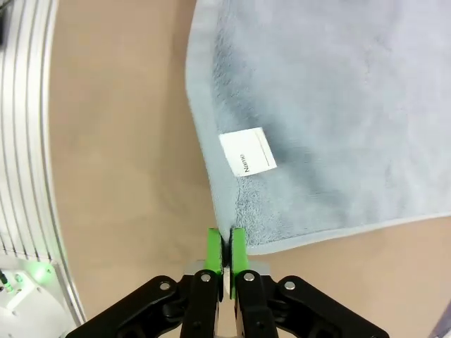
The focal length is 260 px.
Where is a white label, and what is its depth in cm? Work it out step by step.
Pixel: (248, 152)
Edges: (240, 130), (255, 173)
Size in pixels = √((255 - 240)² + (173 - 130)²) = 46 px
Physical size ≈ 3.2 cm
Depth = focal length × physical size / size in pixels = 260 × 3.2 / 46 = 18.1 cm
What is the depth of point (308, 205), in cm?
20.5
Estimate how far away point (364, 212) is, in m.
0.213
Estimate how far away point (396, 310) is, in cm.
26.8
